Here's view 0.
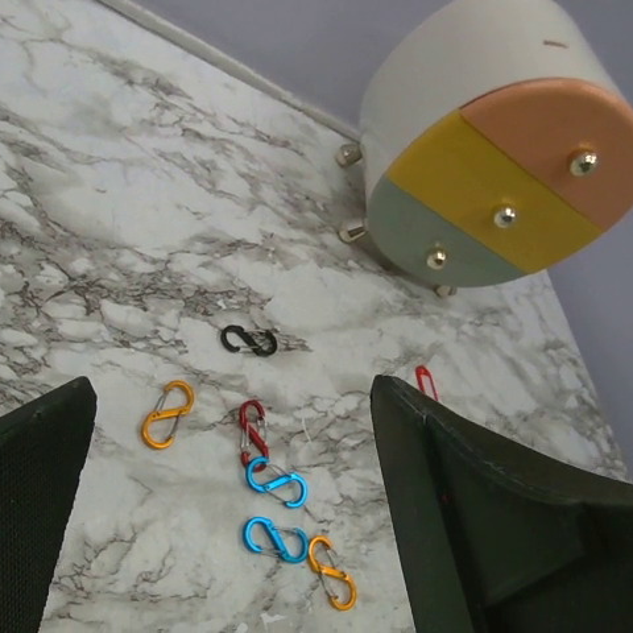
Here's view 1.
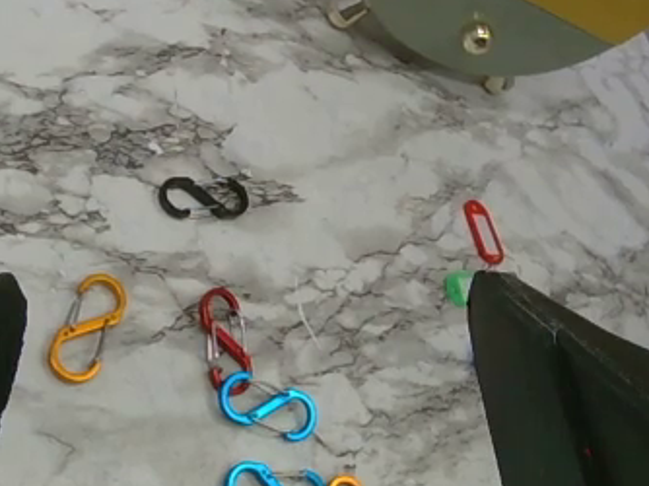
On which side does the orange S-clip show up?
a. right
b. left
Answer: b. left
